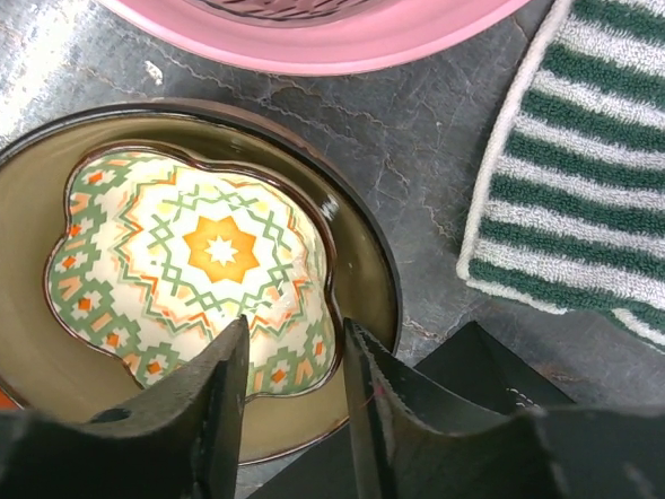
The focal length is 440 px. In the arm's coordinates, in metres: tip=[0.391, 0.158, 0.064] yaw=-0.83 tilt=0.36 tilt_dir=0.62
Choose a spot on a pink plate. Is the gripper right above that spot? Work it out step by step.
Pink plate: pixel (402, 31)
Spot straight below the gripper: (294, 313)
Error right in the picture ≈ 0.034 m
Error up in the picture ≈ 0.089 m
Picture right, in the arm's axes = (cos(yaw), sin(yaw)) = (cos(-0.83), sin(-0.83)) = (0.675, -0.738)
Picture up, in the arm's axes = (-sin(yaw), cos(yaw)) = (0.738, 0.675)
Move = error right × picture right + error up × picture up = 0.034 × (0.675, -0.738) + 0.089 × (0.738, 0.675) = (0.089, 0.035) m
Goal = tip + move = (0.391, 0.158) + (0.089, 0.035) = (0.480, 0.193) m
Length of the move = √(0.089² + 0.035²) = 0.096 m
Lined up (within 0.02 m)? 0.096 ≥ 0.02, so no
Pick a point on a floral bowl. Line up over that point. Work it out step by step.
Floral bowl: pixel (180, 244)
Spot straight below the gripper: (294, 313)
Error right in the picture ≈ -0.040 m
Error up in the picture ≈ 0.022 m
Picture right, in the arm's axes = (cos(yaw), sin(yaw)) = (cos(-0.83), sin(-0.83)) = (0.675, -0.738)
Picture up, in the arm's axes = (-sin(yaw), cos(yaw)) = (0.738, 0.675)
Move = error right × picture right + error up × picture up = -0.040 × (0.675, -0.738) + 0.022 × (0.738, 0.675) = (-0.011, 0.044) m
Goal = tip + move = (0.391, 0.158) + (-0.011, 0.044) = (0.380, 0.202) m
Length of the move = √((-0.011)² + 0.044²) = 0.045 m
Lined up before the move (within 0.02 m)? 0.045 ≥ 0.02, so no
